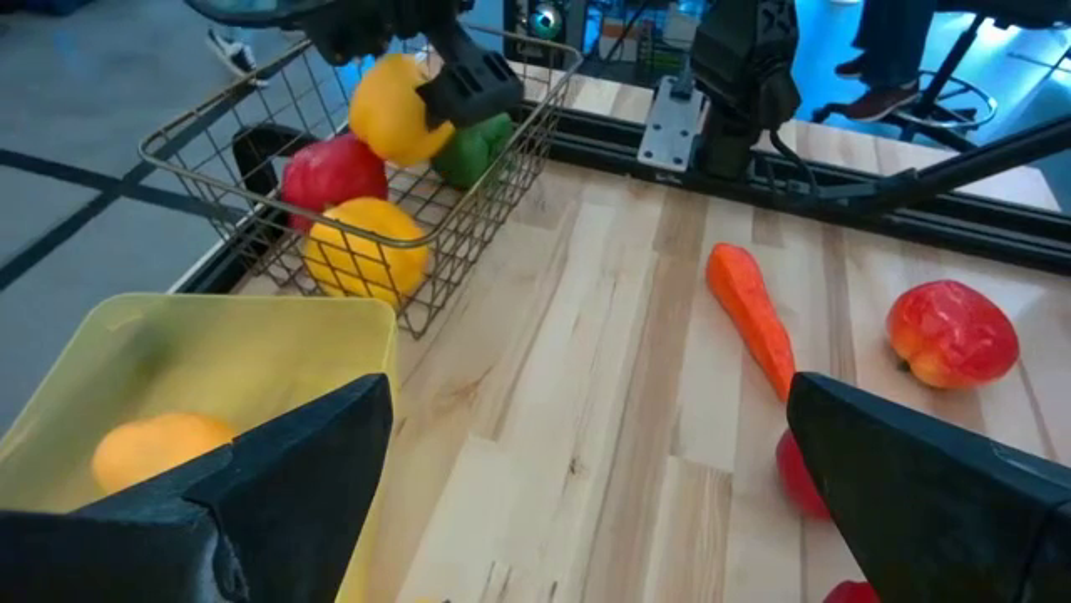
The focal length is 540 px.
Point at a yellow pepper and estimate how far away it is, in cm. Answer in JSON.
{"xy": [389, 126], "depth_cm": 39.2}
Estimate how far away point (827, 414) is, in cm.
9.4
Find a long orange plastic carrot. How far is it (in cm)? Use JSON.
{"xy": [733, 275], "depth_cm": 43.3}
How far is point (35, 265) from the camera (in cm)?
155.3
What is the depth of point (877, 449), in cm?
8.2
